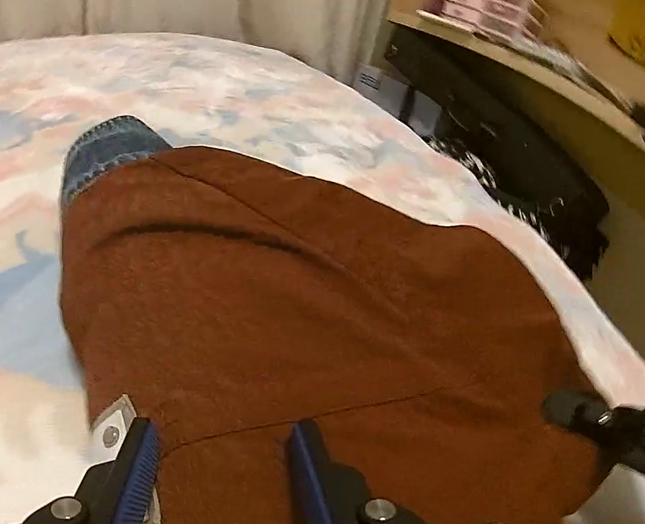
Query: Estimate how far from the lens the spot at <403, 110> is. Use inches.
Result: 51.9
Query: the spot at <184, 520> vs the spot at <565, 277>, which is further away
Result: spot at <565, 277>
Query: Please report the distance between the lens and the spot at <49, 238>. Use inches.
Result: 10.7
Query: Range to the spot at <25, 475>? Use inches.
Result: 5.5
